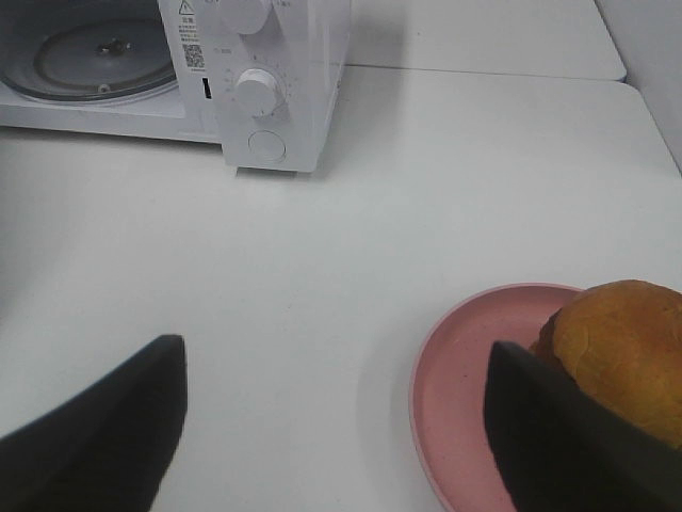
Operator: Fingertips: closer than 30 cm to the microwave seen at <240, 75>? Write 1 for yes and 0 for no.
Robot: 0
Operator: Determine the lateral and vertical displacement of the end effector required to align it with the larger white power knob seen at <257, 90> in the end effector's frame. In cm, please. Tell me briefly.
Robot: Approximately 6.8 cm left and 3.3 cm up.
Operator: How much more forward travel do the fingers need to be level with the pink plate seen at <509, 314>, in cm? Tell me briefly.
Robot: Approximately 25.6 cm.
